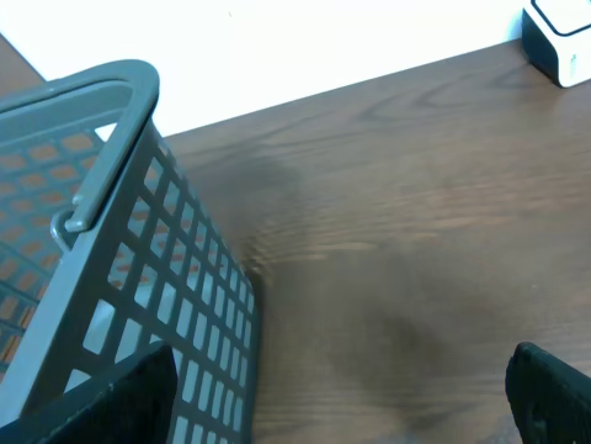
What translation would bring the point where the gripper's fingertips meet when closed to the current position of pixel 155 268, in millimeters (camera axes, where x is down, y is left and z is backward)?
(-4, 97, -171)

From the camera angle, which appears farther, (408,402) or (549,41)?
(549,41)

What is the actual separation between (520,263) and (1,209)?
51.6 cm

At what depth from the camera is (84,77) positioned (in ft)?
1.06

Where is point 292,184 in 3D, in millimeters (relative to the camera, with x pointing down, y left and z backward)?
(-55, 3, -588)

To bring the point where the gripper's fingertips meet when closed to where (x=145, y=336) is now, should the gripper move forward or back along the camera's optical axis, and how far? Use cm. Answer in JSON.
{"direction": "forward", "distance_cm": 14.9}

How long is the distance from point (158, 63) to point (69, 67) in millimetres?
152

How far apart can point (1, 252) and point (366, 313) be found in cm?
38.2

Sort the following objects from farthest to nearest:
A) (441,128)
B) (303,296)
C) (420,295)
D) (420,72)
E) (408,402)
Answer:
1. (420,72)
2. (441,128)
3. (303,296)
4. (420,295)
5. (408,402)

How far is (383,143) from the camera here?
0.57m

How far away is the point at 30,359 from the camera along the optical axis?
163mm

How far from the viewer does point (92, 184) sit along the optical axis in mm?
211

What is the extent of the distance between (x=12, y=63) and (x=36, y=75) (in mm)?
41

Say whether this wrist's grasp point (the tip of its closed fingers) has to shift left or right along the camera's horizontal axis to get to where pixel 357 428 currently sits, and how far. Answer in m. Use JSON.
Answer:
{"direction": "right", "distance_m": 0.047}

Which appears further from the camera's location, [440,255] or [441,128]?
[441,128]

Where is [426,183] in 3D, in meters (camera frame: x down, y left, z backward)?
(-0.050, -0.168, -0.497)

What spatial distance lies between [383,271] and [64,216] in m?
0.33

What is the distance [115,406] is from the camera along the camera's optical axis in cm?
7.6

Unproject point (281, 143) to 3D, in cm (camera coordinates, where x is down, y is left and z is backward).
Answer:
(-12.7, 2.1, -65.8)

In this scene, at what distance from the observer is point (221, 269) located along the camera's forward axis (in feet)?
1.21

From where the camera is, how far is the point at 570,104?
1.598 feet

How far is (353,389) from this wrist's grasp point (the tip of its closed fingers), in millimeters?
315

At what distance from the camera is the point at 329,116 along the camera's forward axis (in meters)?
0.66

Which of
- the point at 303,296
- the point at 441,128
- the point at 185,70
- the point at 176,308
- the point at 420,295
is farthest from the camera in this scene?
the point at 185,70

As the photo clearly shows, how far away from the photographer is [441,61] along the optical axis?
0.64 metres

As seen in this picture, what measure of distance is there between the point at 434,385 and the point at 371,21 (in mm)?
533

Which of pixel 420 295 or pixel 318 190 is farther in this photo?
pixel 318 190
